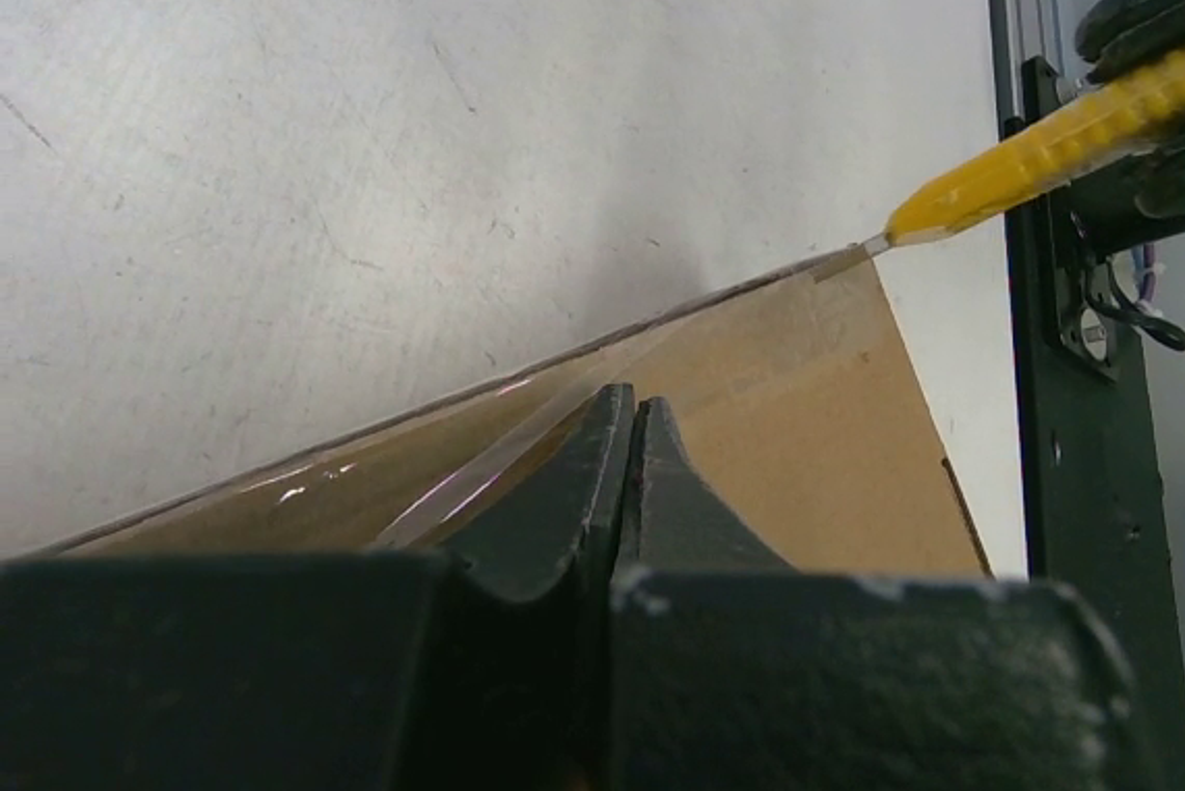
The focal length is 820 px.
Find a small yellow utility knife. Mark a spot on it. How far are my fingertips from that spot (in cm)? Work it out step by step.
Where the fingertips would meet: pixel (632, 412), depth ≈ 14.9 cm
Small yellow utility knife: pixel (1038, 154), depth ≈ 14.0 cm
Forward = object depth - fingertip depth = 14.0 - 14.9 = -0.9 cm
Right of the fingertips ≈ 7.0 cm
Down from the fingertips ≈ -4.5 cm
Straight-line distance = sqrt(forward^2 + right^2 + down^2) = sqrt((-0.9)^2 + 7.0^2 + (-4.5)^2) = 8.4 cm
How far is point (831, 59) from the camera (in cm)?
35.5
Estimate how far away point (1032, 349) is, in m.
0.412
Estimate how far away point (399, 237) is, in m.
0.203
